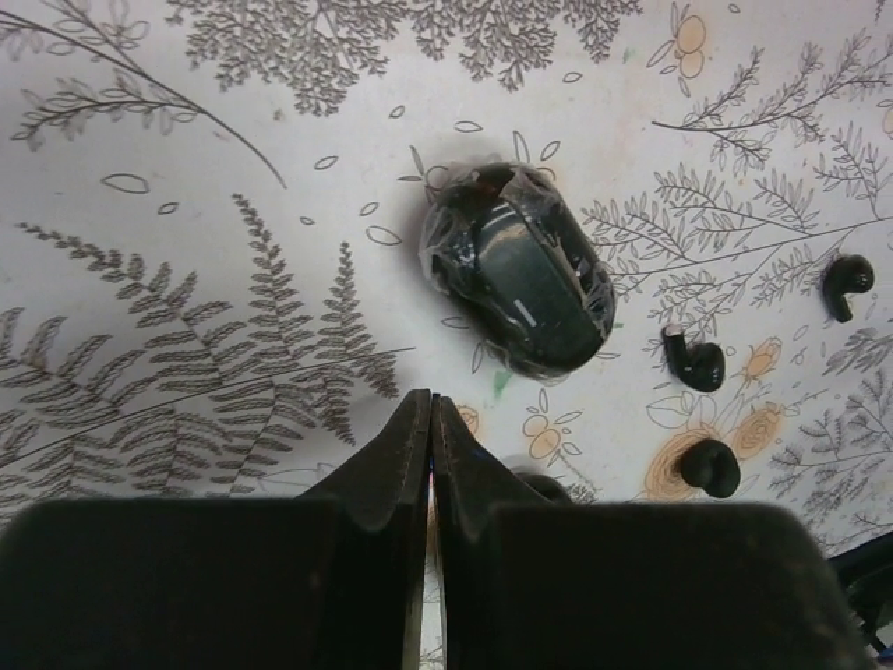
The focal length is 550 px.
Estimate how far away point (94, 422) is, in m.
0.134
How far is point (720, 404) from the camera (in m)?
0.226
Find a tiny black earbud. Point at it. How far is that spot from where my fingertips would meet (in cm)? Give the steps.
Where the fingertips would meet: at (430, 406), depth ≈ 14.9 cm
Tiny black earbud: at (851, 272), depth ≈ 21.1 cm
Ahead = object depth - fingertip depth = 21.1 - 14.9 = 6.2 cm
Right of the fingertips ≈ 16.4 cm
Down from the fingertips ≈ -4.4 cm
Total distance = √(ahead² + right² + down²) = √(6.2² + 16.4² + (-4.4)²) = 18.1 cm
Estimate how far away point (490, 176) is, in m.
0.128
